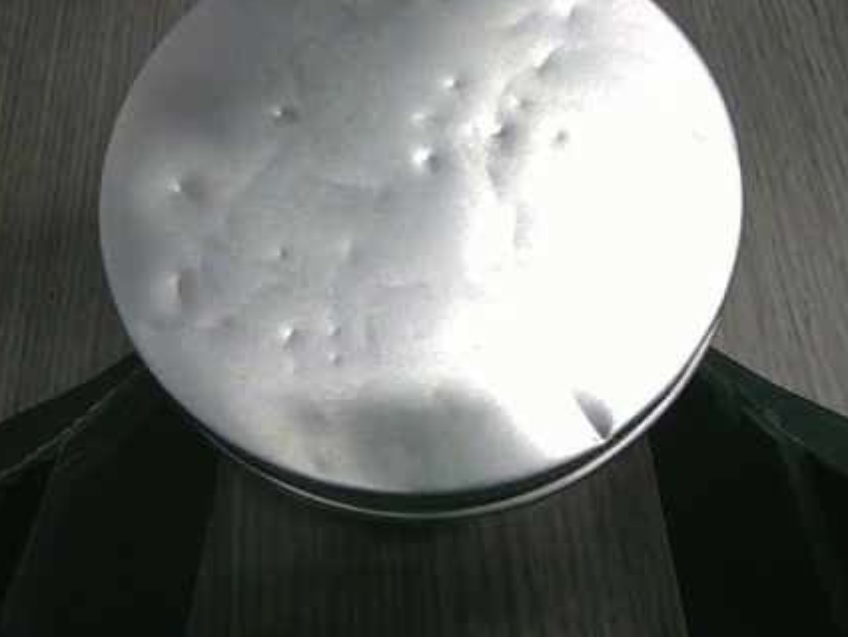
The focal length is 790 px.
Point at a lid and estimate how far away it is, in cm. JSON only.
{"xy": [420, 210], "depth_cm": 9.7}
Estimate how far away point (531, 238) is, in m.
0.095
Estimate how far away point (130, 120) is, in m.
0.103
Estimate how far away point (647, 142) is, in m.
0.099
